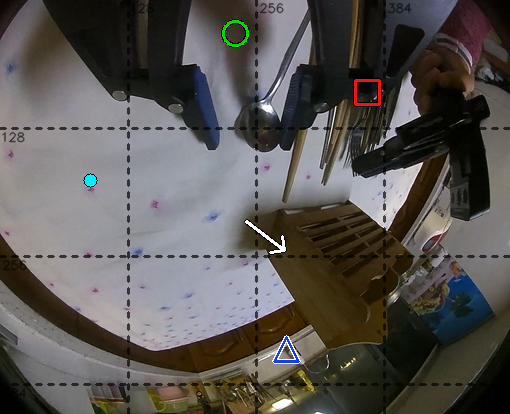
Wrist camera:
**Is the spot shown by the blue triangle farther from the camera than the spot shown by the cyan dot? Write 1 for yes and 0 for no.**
1

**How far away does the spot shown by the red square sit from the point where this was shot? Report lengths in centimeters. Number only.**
7

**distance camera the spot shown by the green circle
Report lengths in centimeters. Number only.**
9

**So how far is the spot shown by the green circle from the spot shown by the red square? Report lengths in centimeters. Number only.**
8

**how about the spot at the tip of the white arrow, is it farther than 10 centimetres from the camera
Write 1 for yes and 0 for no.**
1

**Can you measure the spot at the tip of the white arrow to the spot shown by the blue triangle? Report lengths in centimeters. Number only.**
152

